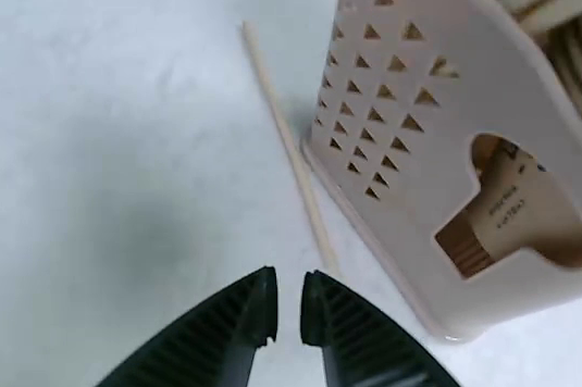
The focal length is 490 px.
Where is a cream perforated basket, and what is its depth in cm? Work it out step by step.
Position in the image: (432, 70)
Endpoints: (338, 3), (570, 298)
Size in the image = √((570 − 338)² + (298 − 3)²) = 375 px
Actual size ≈ 12.9 cm
Depth = focal length × actual size ÷ size in the image = 490 × 12.9 ÷ 375 = 16.9 cm
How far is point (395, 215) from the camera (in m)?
0.23
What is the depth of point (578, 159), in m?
0.12
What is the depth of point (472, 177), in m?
0.17
